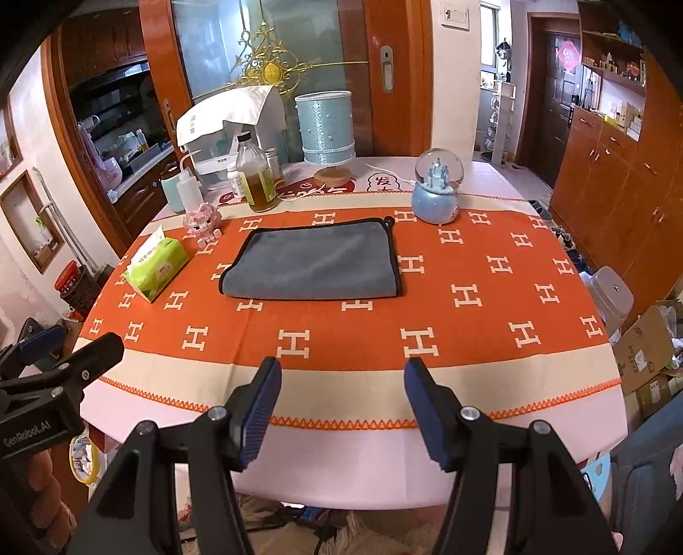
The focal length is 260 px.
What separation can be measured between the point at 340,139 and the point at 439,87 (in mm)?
402

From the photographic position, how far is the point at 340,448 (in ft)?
0.86

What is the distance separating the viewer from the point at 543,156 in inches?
80.32

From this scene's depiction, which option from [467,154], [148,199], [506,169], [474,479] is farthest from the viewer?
[506,169]

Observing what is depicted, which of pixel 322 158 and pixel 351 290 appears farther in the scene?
pixel 322 158

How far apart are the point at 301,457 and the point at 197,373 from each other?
0.20 meters

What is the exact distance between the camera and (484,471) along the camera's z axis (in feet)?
0.18

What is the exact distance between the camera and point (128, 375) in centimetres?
33.1

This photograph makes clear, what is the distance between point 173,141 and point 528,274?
120.4 centimetres

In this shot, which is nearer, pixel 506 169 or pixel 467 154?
pixel 467 154

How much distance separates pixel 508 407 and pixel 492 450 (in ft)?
0.92

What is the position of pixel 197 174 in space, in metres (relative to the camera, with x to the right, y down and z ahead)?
(-0.467, -0.382, 0.683)

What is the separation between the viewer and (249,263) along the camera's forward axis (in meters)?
0.46

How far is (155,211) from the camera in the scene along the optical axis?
1423mm

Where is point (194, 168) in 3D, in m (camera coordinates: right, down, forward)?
(-0.500, -0.422, 0.704)

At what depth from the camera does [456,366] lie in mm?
312

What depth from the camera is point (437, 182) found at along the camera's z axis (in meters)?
0.45

